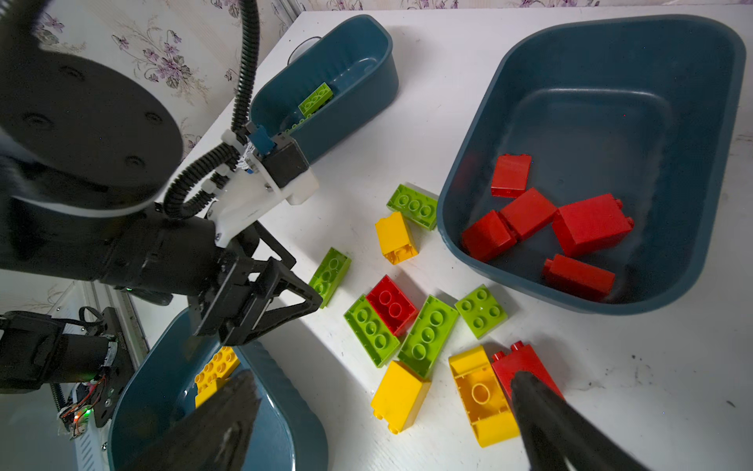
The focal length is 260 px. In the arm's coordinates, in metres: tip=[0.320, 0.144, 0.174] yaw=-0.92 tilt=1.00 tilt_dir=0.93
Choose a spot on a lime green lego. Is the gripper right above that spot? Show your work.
Lime green lego: at (482, 313)
Spot straight below the gripper: (452, 379)
Error right in the picture ~ 0.034 m
Error up in the picture ~ 0.048 m
Picture right, in the arm's axes = (cos(yaw), sin(yaw)) = (cos(-0.92), sin(-0.92)) = (0.606, -0.796)
Picture up, in the arm's axes = (-sin(yaw), cos(yaw)) = (0.796, 0.606)
Move = error right * picture right + error up * picture up = 0.034 * (0.606, -0.796) + 0.048 * (0.796, 0.606) = (0.059, 0.002) m
Goal = tip + move = (0.320, 0.144) + (0.059, 0.002) = (0.379, 0.146) m
Distance to move = sqrt(0.059**2 + 0.002**2) = 0.059 m
Lined up (within 0.02 m)? 0.059 >= 0.02, so no
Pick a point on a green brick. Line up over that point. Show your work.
Green brick: at (437, 316)
Spot straight below the gripper: (452, 379)
Error right in the picture ~ -0.006 m
Error up in the picture ~ 0.050 m
Picture right, in the arm's axes = (cos(yaw), sin(yaw)) = (cos(-0.92), sin(-0.92)) = (0.606, -0.796)
Picture up, in the arm's axes = (-sin(yaw), cos(yaw)) = (0.796, 0.606)
Move = error right * picture right + error up * picture up = -0.006 * (0.606, -0.796) + 0.050 * (0.796, 0.606) = (0.036, 0.035) m
Goal = tip + move = (0.320, 0.144) + (0.036, 0.035) = (0.356, 0.179) m
Distance to move = sqrt(0.036**2 + 0.035**2) = 0.050 m
Already lined up (within 0.02 m)? 0.050 >= 0.02, so no
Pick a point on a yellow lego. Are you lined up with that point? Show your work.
Yellow lego: at (484, 403)
Spot straight below the gripper: (452, 379)
Error right in the picture ~ 0.025 m
Error up in the picture ~ -0.014 m
Picture right, in the arm's axes = (cos(yaw), sin(yaw)) = (cos(-0.92), sin(-0.92)) = (0.606, -0.796)
Picture up, in the arm's axes = (-sin(yaw), cos(yaw)) = (0.796, 0.606)
Move = error right * picture right + error up * picture up = 0.025 * (0.606, -0.796) + (-0.014) * (0.796, 0.606) = (0.004, -0.028) m
Goal = tip + move = (0.320, 0.144) + (0.004, -0.028) = (0.324, 0.116) m
Distance to move = sqrt(0.004**2 + (-0.028)**2) = 0.028 m
Lined up (within 0.02 m)? 0.028 >= 0.02, so no
